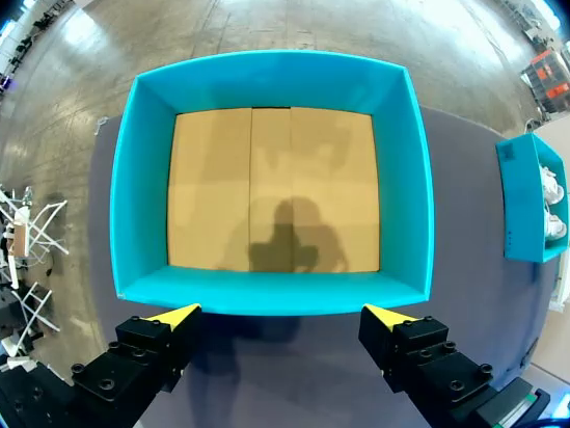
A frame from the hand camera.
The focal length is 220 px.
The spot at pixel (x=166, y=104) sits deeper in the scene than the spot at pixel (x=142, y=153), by 1.7 inches.
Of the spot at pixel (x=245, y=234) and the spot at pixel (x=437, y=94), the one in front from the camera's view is the spot at pixel (x=245, y=234).
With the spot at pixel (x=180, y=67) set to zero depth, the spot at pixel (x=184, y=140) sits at 5.0 inches.
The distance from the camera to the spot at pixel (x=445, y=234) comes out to 13.6 inches.
